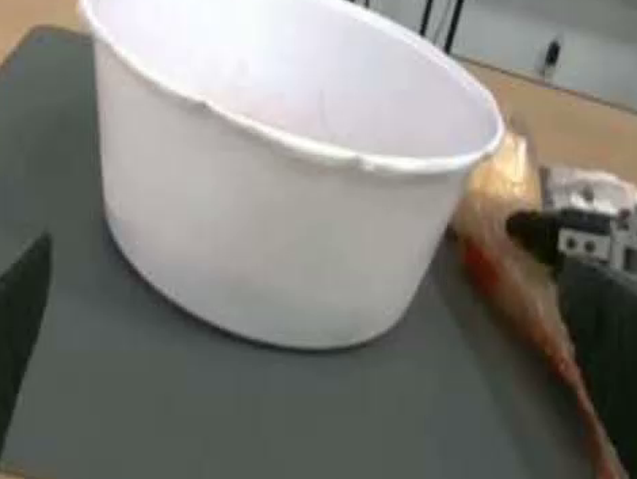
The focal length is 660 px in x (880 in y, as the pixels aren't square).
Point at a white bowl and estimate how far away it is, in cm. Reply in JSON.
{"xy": [290, 217], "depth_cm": 28.3}
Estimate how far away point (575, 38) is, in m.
3.060
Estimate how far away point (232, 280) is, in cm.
30.6
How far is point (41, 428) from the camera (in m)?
0.261
